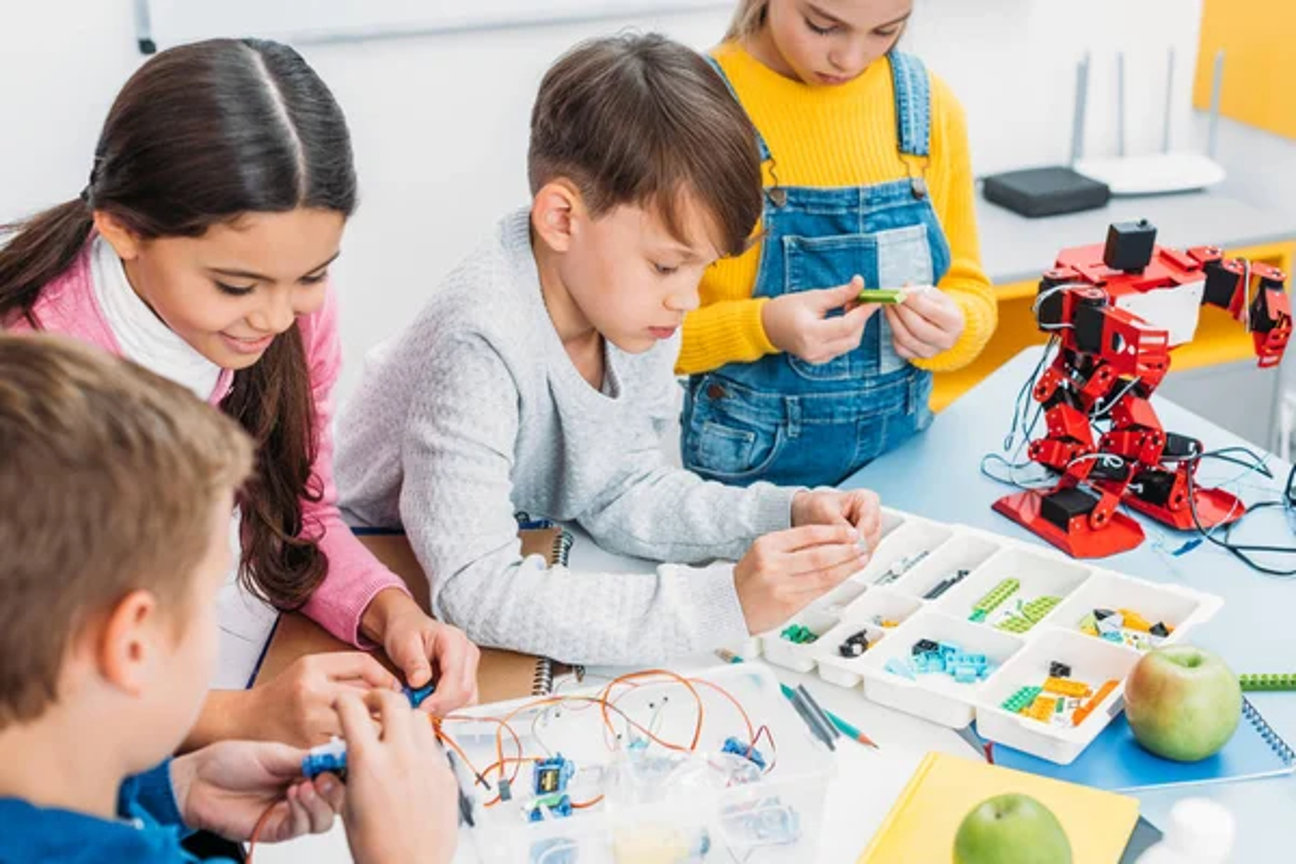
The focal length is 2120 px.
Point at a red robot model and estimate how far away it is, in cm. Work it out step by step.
Location: (1119, 381)
Endpoints: (1076, 554), (1176, 251)
Apparent span = sqrt((1176 - 1076)**2 + (554 - 251)**2) = 319 px
Physical span ~ 29.9 cm
Distance = focal length * physical span / apparent span = 2120 * 29.9 / 319 = 198.7 cm
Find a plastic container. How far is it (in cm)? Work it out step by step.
Location: (983, 633)
Endpoints: (776, 633), (1204, 621)
Apparent span = sqrt((1204 - 776)**2 + (633 - 621)**2) = 428 px
Physical span ~ 37.2 cm
Distance = focal length * physical span / apparent span = 2120 * 37.2 / 428 = 184.3 cm
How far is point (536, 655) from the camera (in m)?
1.814
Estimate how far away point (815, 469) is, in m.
2.311
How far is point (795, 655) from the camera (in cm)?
179.2
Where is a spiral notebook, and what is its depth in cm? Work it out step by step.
Location: (407, 567)
Endpoints: (275, 631), (564, 564)
Apparent span = sqrt((564 - 275)**2 + (631 - 564)**2) = 297 px
Physical span ~ 25.9 cm
Distance = focal length * physical span / apparent span = 2120 * 25.9 / 297 = 184.9 cm
